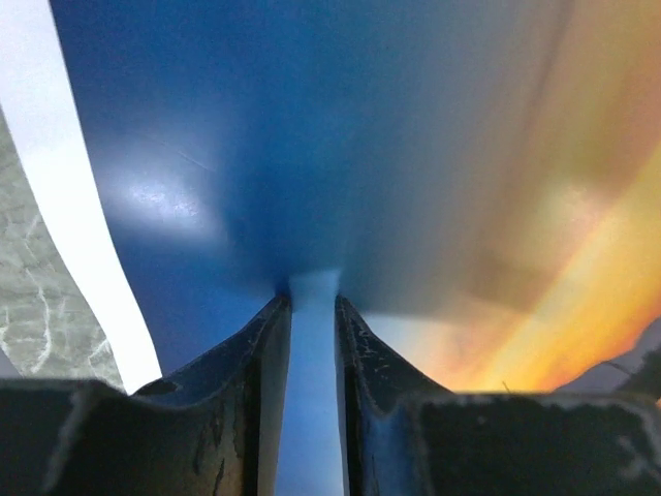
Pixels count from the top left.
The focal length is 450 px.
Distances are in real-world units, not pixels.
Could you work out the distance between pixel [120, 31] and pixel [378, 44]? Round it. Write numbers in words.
Six centimetres.
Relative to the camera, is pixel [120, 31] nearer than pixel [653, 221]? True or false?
True.
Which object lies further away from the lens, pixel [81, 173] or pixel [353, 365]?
Pixel [81, 173].
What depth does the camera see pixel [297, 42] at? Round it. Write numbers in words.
Ten centimetres.
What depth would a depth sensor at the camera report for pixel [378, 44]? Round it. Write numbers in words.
Ten centimetres.
